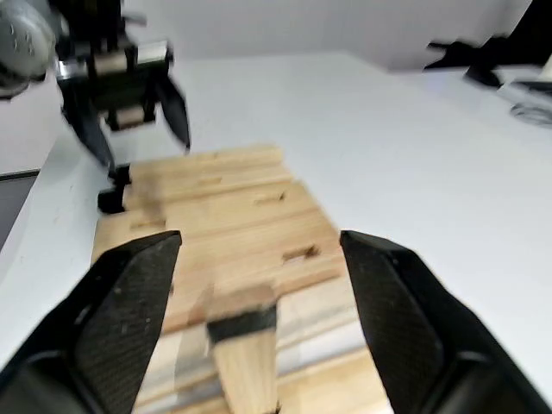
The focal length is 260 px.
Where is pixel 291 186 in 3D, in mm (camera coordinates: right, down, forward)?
(25, -45, 332)

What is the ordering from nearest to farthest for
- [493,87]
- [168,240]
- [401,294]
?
1. [401,294]
2. [168,240]
3. [493,87]

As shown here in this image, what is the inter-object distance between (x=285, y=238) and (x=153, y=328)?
0.639ft

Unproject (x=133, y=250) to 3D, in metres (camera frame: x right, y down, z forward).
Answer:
(-0.038, 0.008, 0.072)

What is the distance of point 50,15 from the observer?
0.712ft

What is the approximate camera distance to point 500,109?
58.9 cm

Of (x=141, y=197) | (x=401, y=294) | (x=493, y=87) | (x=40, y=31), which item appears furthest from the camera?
(x=493, y=87)

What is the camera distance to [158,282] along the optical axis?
0.268 ft

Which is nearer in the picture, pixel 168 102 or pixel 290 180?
pixel 168 102

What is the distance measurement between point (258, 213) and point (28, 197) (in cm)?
30.5

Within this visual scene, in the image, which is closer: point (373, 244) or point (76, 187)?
point (373, 244)

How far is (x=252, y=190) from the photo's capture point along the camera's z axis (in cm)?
32.4

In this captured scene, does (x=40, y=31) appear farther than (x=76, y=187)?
No

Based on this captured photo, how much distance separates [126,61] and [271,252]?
0.209 meters

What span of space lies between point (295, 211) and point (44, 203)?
31.7cm

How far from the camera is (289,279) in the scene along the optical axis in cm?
23.0

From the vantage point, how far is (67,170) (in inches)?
14.99

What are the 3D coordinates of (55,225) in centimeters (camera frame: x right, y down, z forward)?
(-25.0, 0.4, 30.3)

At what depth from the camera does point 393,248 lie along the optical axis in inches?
2.75

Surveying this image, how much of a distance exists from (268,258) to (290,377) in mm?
100

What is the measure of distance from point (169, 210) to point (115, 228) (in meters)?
0.055

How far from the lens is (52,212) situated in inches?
12.54

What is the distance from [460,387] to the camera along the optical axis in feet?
0.162
